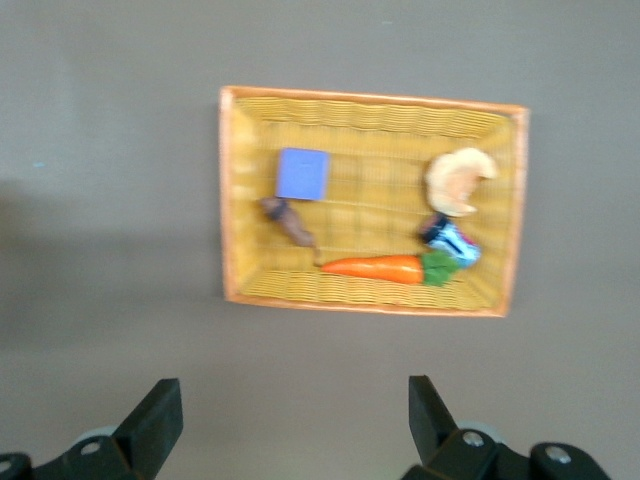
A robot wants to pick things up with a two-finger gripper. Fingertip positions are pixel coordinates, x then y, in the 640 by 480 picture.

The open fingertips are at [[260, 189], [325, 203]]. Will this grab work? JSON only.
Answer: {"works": true}

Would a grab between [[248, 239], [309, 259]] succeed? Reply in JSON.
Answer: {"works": false, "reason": "misses"}

